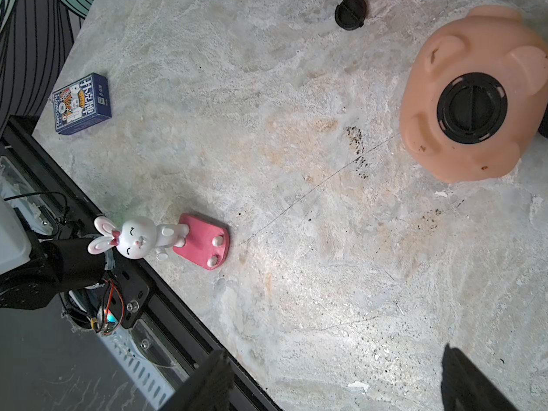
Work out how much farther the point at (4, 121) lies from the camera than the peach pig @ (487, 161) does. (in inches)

Roughly 17.1 in.

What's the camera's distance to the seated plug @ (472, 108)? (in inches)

I'd say 6.9 in.

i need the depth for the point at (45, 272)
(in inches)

15.6 in, roughly.

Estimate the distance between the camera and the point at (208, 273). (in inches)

Around 15.4 in.

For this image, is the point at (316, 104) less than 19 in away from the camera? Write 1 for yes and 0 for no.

1

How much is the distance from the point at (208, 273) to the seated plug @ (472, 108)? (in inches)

About 13.0 in.

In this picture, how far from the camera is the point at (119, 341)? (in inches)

18.1 in, roughly.

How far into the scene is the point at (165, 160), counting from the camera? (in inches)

Roughly 16.8 in from the viewpoint.

